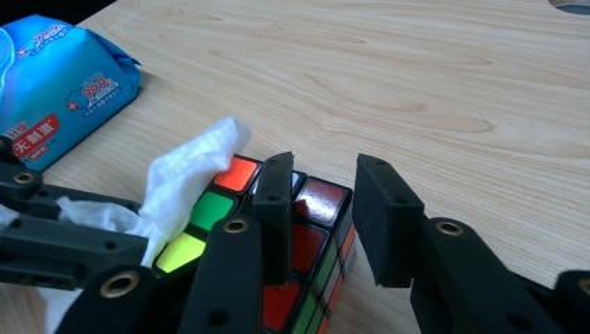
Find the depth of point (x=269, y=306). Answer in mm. 79 millimetres
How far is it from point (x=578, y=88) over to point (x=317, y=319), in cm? 21.5 centimetres
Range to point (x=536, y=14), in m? 0.239 metres
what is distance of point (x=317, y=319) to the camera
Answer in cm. 9.5 centimetres
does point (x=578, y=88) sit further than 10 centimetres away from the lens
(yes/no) Yes
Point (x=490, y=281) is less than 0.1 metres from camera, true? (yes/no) Yes
